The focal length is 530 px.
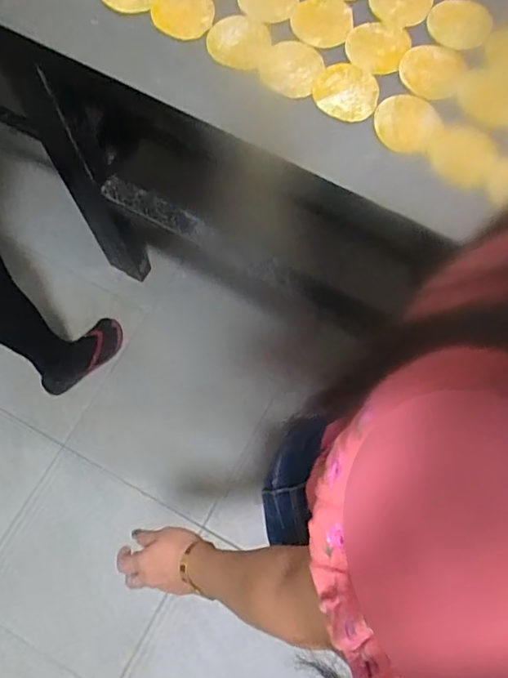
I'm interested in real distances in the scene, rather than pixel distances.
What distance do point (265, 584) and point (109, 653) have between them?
99.7 centimetres

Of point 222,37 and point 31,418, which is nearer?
point 222,37

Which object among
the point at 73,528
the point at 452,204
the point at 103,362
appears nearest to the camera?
the point at 452,204

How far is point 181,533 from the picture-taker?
57.2cm

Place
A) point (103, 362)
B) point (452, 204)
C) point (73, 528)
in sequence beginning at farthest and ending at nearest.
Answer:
point (103, 362) > point (73, 528) > point (452, 204)

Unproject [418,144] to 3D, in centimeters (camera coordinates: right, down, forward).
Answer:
(19.6, -23.3, 63.7)

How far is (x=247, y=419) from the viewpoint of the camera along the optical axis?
1366mm

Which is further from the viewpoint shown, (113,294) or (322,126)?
(113,294)

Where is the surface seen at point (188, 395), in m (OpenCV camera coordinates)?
(-0.171, 0.147, 1.385)

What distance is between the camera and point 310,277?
0.995 metres

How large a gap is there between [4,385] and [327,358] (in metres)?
0.824

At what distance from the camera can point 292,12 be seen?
2.235ft

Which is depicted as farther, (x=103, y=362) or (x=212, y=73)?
(x=103, y=362)

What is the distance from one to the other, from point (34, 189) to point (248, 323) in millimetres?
723

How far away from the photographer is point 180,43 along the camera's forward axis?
668 mm

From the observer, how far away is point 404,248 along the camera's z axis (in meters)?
0.937

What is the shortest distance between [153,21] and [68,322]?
824 mm

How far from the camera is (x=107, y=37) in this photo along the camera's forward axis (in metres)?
0.664

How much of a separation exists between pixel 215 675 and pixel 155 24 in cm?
123.8

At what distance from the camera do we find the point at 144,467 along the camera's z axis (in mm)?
1289

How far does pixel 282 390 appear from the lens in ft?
4.578

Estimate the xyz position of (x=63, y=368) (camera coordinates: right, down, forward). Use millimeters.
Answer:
(-468, 73, 1310)

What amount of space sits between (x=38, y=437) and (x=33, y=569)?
0.296m
